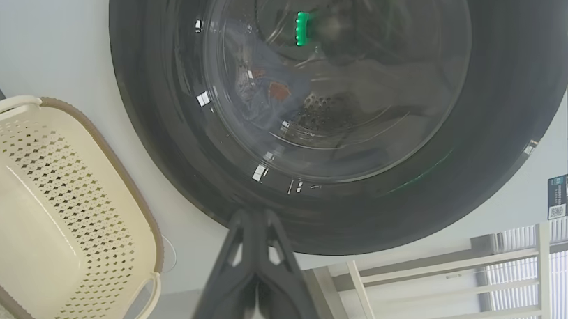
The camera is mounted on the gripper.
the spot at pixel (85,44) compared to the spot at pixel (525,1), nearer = spot at pixel (525,1)
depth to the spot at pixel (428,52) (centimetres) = 39
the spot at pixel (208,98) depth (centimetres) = 43
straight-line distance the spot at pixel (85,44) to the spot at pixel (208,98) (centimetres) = 18
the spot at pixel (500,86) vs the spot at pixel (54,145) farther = spot at pixel (54,145)
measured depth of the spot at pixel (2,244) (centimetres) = 43
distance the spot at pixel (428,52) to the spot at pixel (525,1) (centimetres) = 9
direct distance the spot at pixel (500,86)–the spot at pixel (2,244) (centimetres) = 65
